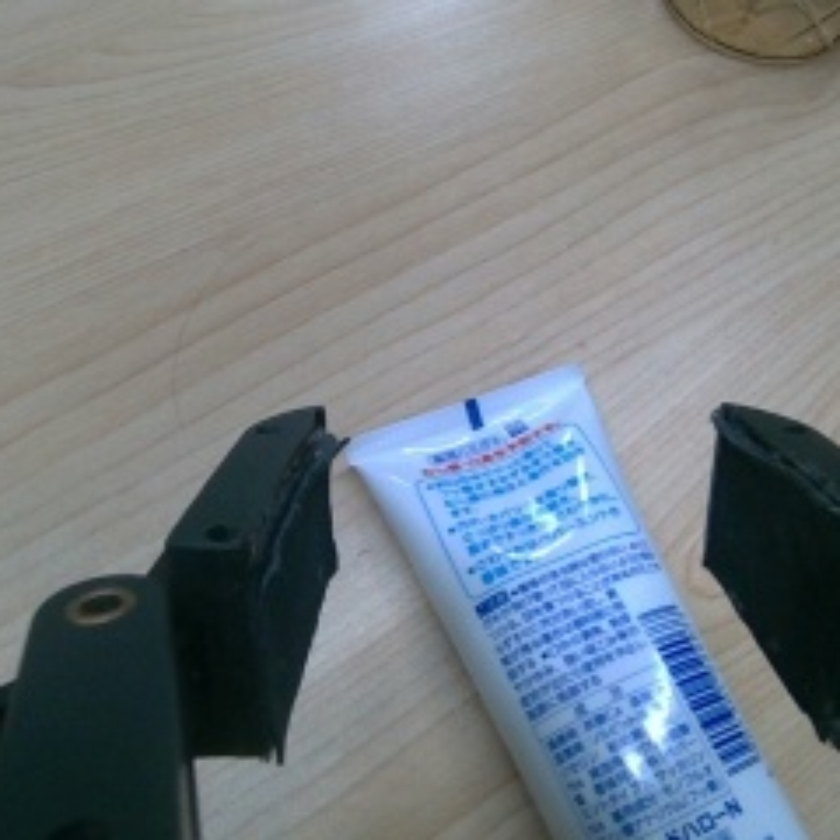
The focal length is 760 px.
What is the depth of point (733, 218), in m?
0.224
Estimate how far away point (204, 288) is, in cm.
20.6
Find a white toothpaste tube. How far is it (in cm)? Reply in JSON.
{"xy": [488, 474], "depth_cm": 17.6}
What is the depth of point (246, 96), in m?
0.236
